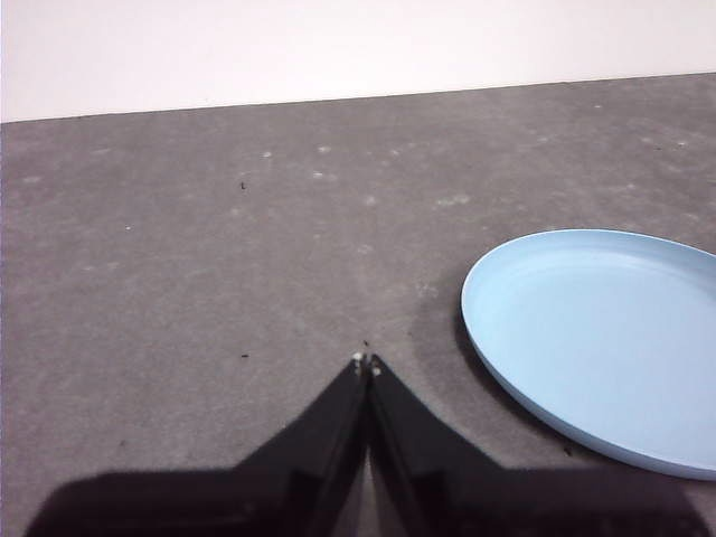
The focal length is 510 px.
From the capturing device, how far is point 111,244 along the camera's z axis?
0.406 m

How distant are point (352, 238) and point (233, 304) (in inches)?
4.65

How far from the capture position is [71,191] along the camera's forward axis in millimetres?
486

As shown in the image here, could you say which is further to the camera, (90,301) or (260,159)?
(260,159)

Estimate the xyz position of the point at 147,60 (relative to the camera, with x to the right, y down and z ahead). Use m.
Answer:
(-0.285, -0.271, 0.663)

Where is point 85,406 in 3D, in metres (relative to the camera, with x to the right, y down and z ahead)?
(-0.148, 0.072, 0.269)

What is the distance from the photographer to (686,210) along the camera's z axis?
45.6 cm

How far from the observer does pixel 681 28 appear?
810mm

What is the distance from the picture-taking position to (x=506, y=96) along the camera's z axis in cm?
75.1

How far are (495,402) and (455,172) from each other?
0.309 metres

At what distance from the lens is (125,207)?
1.505 ft

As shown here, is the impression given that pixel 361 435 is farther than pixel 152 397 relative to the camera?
No

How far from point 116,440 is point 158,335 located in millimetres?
77

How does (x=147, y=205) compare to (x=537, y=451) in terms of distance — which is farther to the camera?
(x=147, y=205)

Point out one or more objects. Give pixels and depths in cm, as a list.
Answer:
- plate [599, 341]: 30.4 cm

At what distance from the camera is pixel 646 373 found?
11.15 inches

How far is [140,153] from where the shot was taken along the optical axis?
1.860 ft

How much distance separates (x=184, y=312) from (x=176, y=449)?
0.354ft
